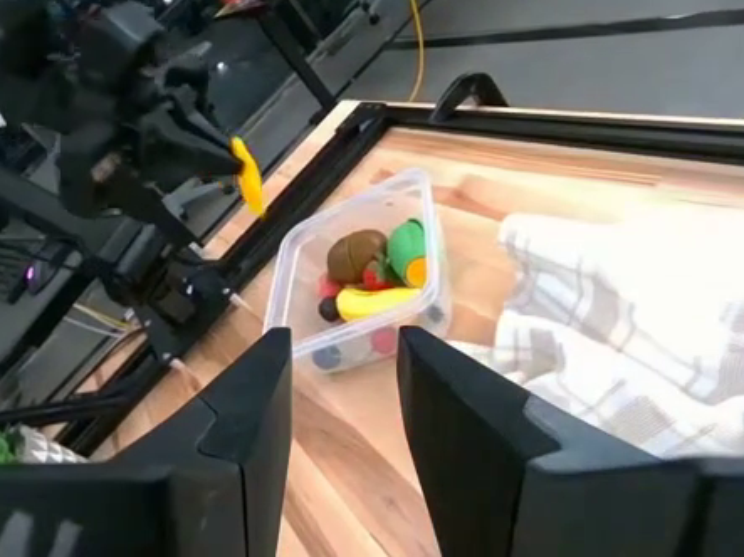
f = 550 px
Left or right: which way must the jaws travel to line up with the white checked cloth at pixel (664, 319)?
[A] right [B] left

A

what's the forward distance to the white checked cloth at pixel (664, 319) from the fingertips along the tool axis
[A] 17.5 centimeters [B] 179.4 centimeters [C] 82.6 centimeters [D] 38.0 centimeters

A

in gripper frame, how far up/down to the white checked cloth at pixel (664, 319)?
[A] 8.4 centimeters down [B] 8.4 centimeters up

A

